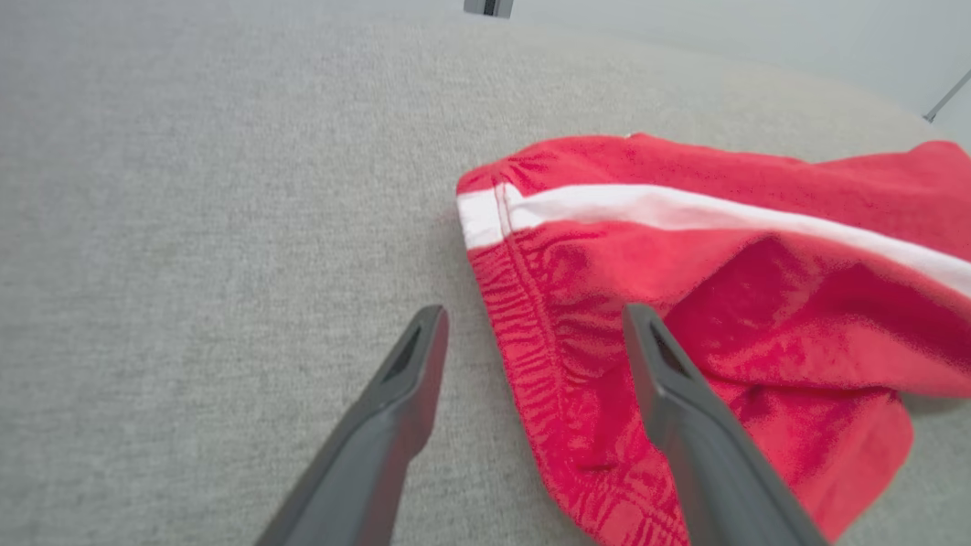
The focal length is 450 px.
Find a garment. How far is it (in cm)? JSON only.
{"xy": [739, 303], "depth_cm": 15.3}
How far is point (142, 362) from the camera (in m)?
0.126
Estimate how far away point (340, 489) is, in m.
0.063
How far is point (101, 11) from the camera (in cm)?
22.4
